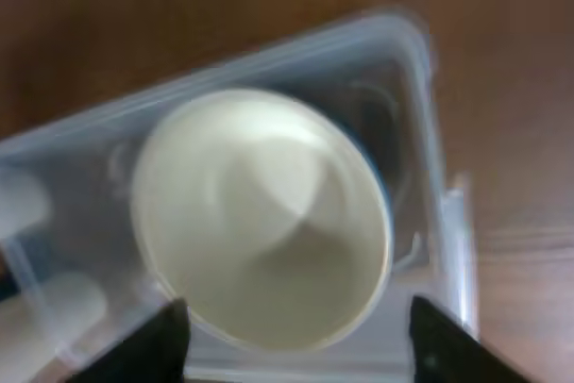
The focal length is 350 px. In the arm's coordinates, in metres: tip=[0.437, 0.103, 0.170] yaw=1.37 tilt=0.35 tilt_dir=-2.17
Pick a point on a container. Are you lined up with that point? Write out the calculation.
Container: at (355, 67)
Going straight down, the gripper lands at: (362, 181)
Gap right in the image ~ -0.013 m
Gap up in the image ~ 0.073 m
Image right, in the arm's axes = (cos(yaw), sin(yaw)) = (cos(1.37), sin(1.37)) = (0.199, 0.980)
Image up, in the arm's axes = (-sin(yaw), cos(yaw)) = (-0.980, 0.199)
Move = gap right * image right + gap up * image up = -0.013 * (0.199, 0.980) + 0.073 * (-0.980, 0.199) = (-0.074, 0.002) m
New position = tip + move = (0.437, 0.103) + (-0.074, 0.002) = (0.363, 0.105) m
Length of the move = sqrt((-0.074)**2 + 0.002**2) = 0.074 m
Lined up (within 0.02 m)? 0.074 >= 0.02, so no
